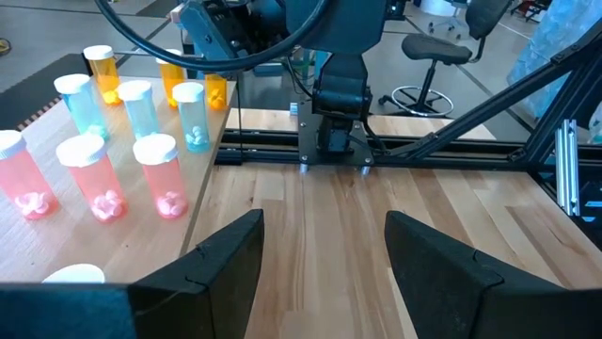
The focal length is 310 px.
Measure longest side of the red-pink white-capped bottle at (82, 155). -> Around 2.6 inches, longest side.
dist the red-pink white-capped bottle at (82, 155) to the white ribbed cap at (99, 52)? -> Approximately 8.0 inches.
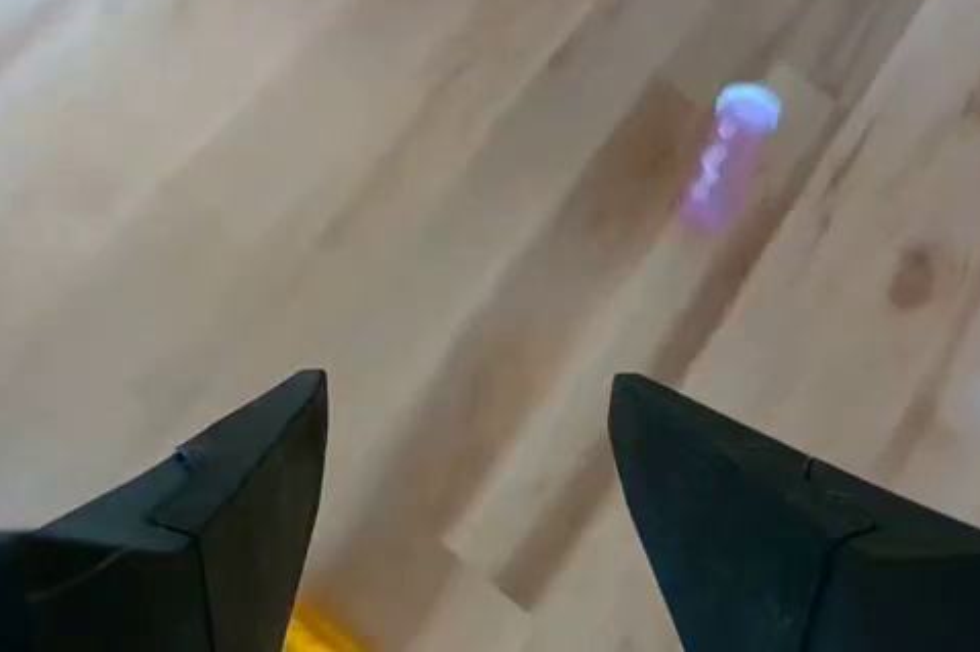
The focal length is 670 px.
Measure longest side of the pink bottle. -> Around 2.6 inches, longest side.
